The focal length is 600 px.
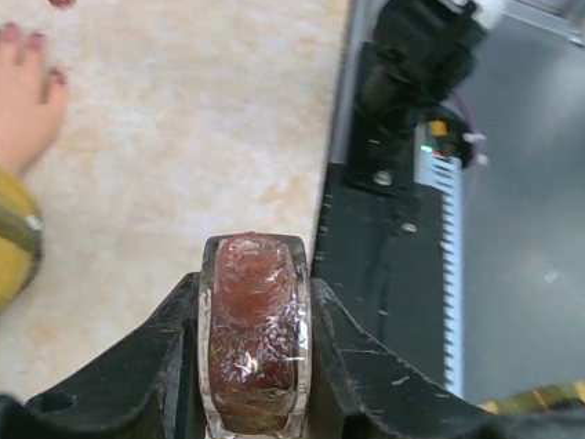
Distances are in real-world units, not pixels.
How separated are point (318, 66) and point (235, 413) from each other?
554 millimetres

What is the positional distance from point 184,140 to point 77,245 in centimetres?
13.8

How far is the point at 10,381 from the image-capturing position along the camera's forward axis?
37.2 cm

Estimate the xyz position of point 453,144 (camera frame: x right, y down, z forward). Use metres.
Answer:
(0.162, -0.076, 0.616)

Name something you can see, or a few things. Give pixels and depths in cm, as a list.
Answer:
- nails [11, 32]: 49.1 cm
- bottle [253, 343]: 10.5 cm

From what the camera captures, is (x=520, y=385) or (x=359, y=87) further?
(x=359, y=87)

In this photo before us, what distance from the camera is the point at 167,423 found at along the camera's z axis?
79 mm

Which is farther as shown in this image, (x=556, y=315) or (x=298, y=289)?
(x=556, y=315)

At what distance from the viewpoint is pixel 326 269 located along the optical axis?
0.491 metres

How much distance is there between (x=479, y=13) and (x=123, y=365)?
448 millimetres

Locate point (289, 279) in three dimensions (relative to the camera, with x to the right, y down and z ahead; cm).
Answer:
(-0.1, 1.1, 11.2)

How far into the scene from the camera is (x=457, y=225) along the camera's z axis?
1.824 feet

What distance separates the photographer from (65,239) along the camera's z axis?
43.6cm

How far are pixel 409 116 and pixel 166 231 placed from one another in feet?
0.814

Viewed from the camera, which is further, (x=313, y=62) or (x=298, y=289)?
(x=313, y=62)

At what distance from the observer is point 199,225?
47.8 centimetres

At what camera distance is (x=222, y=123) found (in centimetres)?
54.3

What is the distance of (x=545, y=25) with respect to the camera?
79.4 cm
